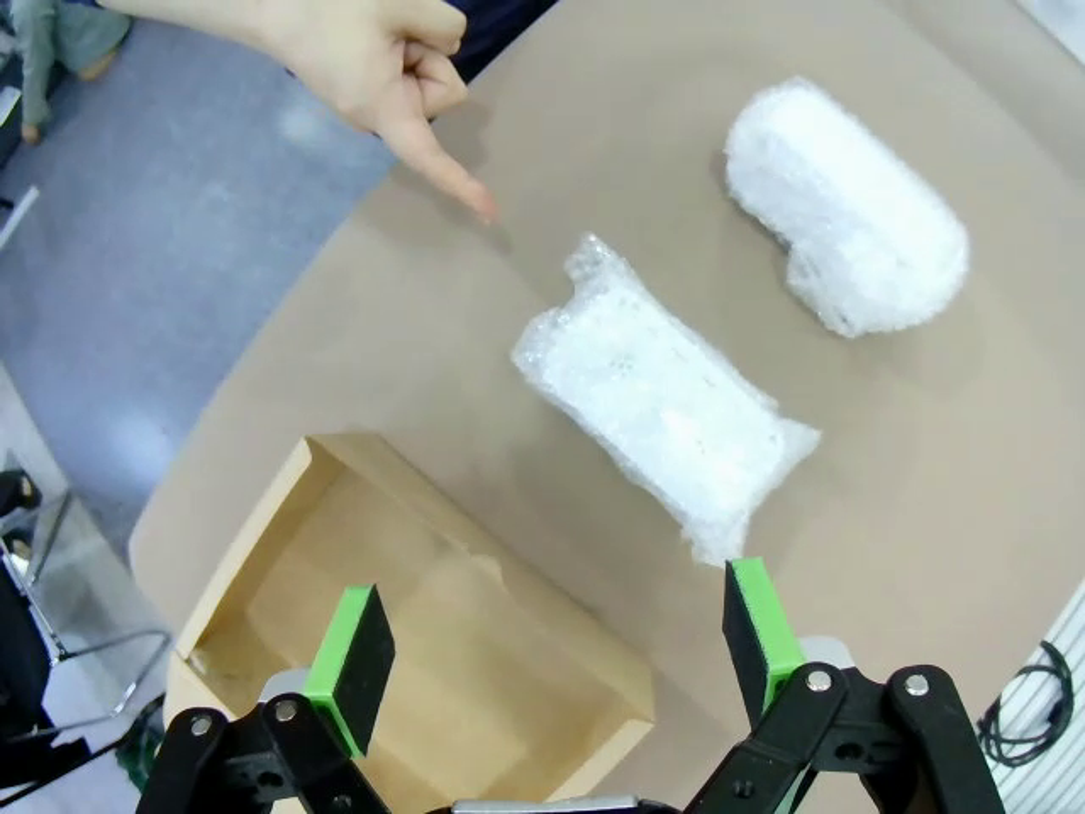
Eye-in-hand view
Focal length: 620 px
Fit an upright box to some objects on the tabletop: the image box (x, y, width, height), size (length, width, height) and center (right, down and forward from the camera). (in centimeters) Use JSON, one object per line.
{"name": "bubble wrapped package", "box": [726, 78, 242, 259], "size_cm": [15.2, 9.3, 8.4], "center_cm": [17.1, -11.1, 32.6]}

